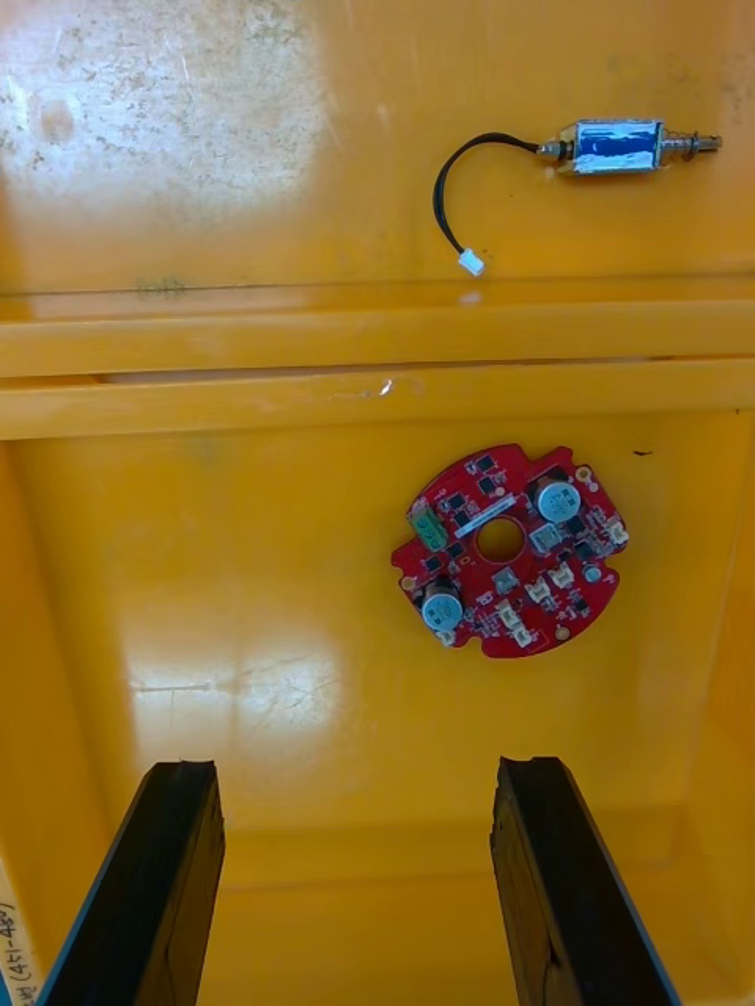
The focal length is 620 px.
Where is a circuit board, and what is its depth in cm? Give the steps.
Pixel: (559, 577)
Endpoints: (418, 614), (604, 490)
Span in pixels = sqrt((604 - 418)**2 + (614 - 490)**2) = 224 px
Physical span ~ 9.0 cm
Depth = focal length * physical span / span in pixels = 620 * 9.0 / 224 = 24.9 cm
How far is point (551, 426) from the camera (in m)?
0.247
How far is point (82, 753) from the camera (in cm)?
29.4
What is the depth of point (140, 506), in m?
0.254
